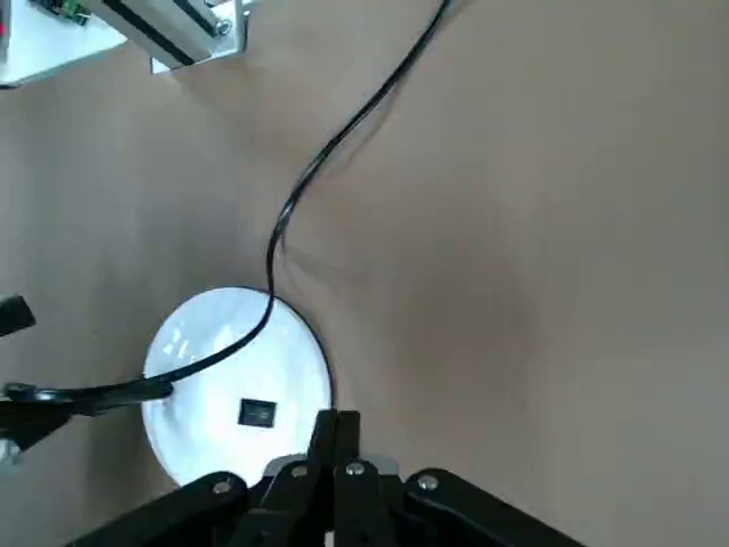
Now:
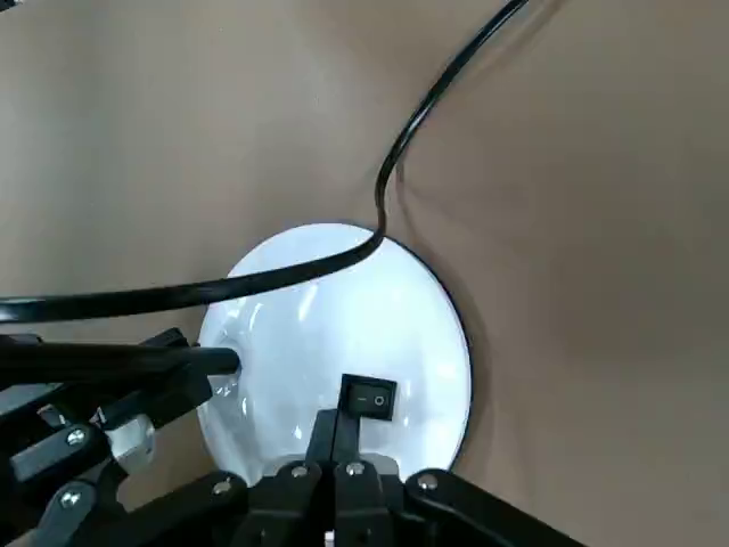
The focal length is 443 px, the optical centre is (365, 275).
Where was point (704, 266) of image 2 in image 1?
[471, 309]
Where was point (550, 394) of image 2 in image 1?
[383, 400]
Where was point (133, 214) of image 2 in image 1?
[88, 279]
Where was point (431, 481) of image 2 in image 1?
on the gripper
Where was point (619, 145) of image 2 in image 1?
[420, 228]
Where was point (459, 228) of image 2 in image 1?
[322, 287]
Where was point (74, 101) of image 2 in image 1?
[33, 186]
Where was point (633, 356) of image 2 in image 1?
[432, 371]
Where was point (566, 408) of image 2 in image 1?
[393, 409]
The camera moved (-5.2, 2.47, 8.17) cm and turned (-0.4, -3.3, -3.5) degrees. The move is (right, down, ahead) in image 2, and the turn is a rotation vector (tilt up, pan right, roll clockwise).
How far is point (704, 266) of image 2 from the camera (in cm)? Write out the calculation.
Match in image 1: (471, 309)
Lens distortion: small
Without the rotation = (471, 309) rotated by (0.4, 3.3, 3.5) degrees = (496, 314)
Parallax in x = 496 - 704 = -208 px
Pixels from centre = 496 - 365 = 131 px
Depth = (focal length · move right - pixels from centre · move ahead) / parallax = (443 · (-5.2) - 131 · 8.17) / (-208) = (-2303.6 - 1070.27) / (-208) = -3373.87 / (-208) = 16.2 cm
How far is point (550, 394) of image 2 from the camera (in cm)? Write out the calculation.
Match in image 1: (383, 400)
Lens distortion: small
Without the rotation = (383, 400) rotated by (0.4, 3.3, 3.5) degrees = (401, 399)
Parallax in x = 401 - 550 = -149 px
Pixels from centre = 401 - 365 = 36 px
Depth = (focal length · move right - pixels from centre · move ahead) / parallax = (443 · (-5.2) - 36 · 8.17) / (-149) = (-2303.6 - 294.12) / (-149) = -2597.72 / (-149) = 17.4 cm
